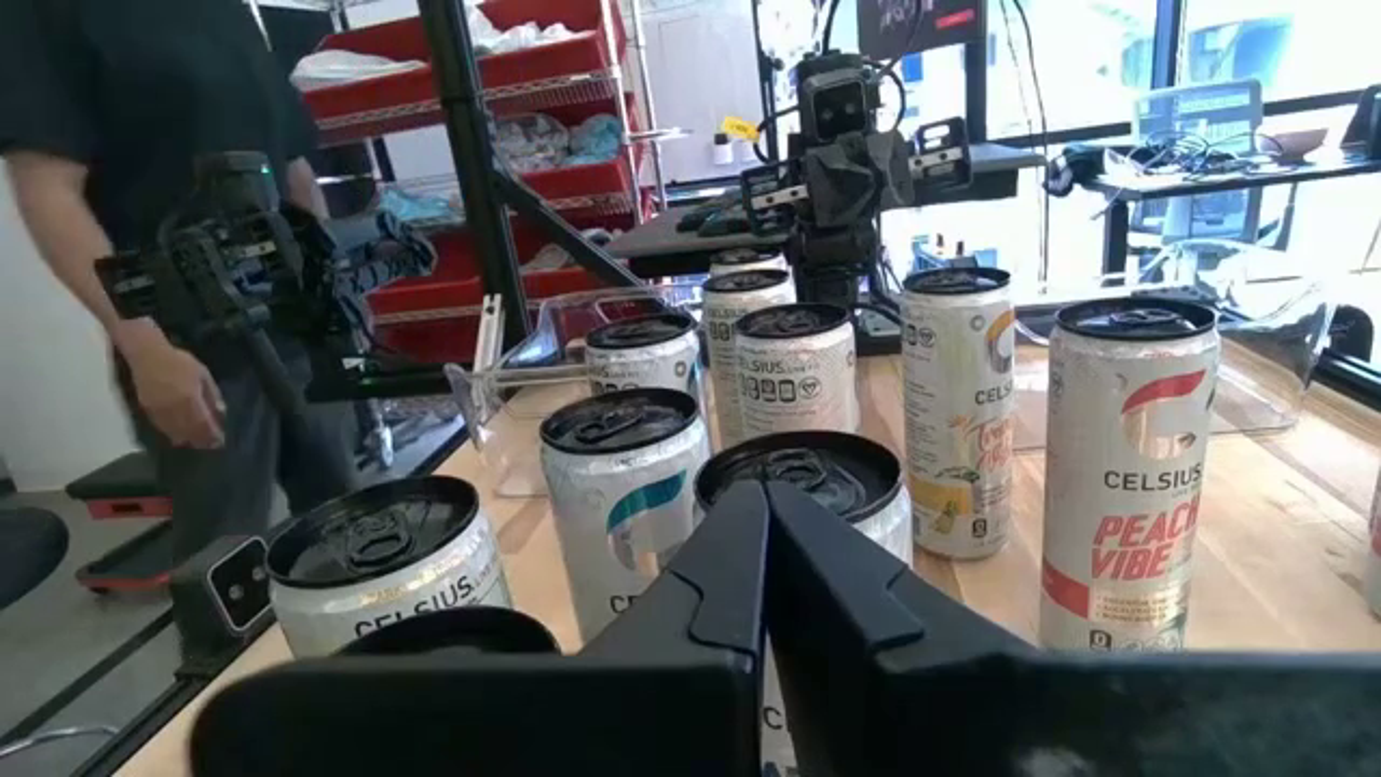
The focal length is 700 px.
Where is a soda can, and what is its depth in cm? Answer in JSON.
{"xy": [792, 337], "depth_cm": 31.1}
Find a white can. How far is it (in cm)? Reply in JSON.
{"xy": [385, 557], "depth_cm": 17.6}
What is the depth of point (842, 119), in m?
0.56
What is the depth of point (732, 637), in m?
0.06
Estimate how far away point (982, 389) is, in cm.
36.0
